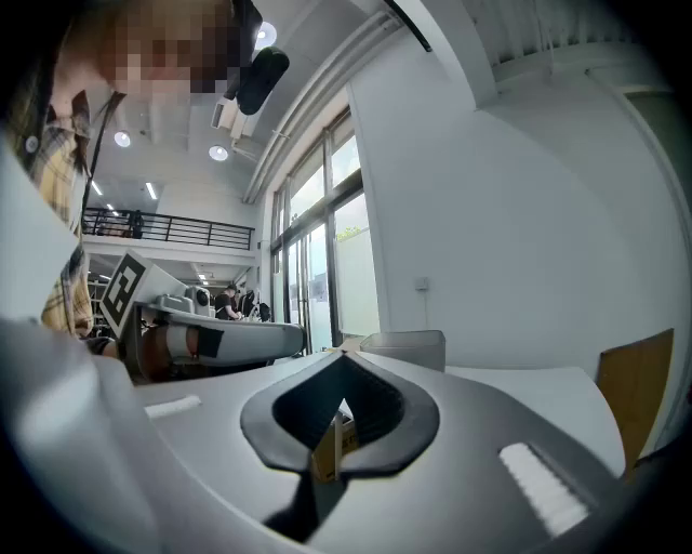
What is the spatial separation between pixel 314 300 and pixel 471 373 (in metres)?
2.339

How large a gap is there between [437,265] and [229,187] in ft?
20.991

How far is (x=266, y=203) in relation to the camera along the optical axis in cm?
456.2

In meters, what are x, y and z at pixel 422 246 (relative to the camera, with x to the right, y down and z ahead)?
(0.542, -0.174, 1.076)

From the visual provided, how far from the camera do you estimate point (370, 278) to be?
6.049ft

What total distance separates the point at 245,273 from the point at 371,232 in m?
5.248

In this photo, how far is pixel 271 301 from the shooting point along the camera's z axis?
414.7 centimetres

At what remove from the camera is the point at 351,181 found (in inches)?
79.15

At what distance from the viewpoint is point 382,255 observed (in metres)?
1.306

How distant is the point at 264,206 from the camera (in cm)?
457.5

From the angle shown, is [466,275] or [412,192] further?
[412,192]

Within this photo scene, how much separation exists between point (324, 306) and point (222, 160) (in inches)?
231.39

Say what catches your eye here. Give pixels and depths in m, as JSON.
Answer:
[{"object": "basket", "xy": [406, 350], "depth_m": 0.591}]

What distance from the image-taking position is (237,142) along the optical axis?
11.316ft

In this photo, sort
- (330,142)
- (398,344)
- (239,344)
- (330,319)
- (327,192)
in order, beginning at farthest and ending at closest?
(330,142), (327,192), (330,319), (398,344), (239,344)

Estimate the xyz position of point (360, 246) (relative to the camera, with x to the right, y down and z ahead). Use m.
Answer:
(0.197, -0.307, 2.001)

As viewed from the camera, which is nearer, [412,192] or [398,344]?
[398,344]

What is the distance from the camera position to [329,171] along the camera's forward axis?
8.637 feet
